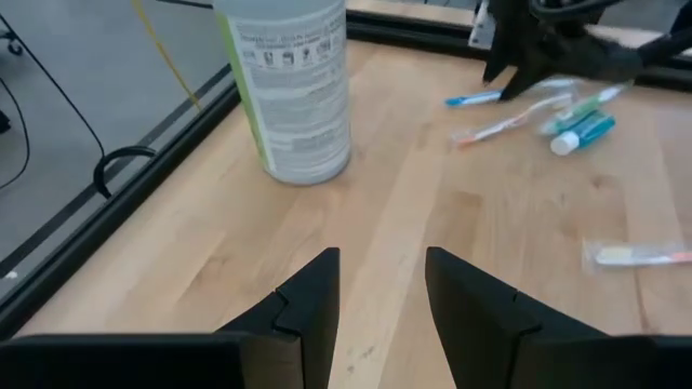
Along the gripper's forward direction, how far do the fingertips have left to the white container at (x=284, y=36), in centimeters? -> About 19.1 centimeters.
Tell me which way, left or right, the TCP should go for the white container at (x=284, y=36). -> Left.
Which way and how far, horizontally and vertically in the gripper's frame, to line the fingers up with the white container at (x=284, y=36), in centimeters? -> 5.9 centimeters left; 8.0 centimeters up.
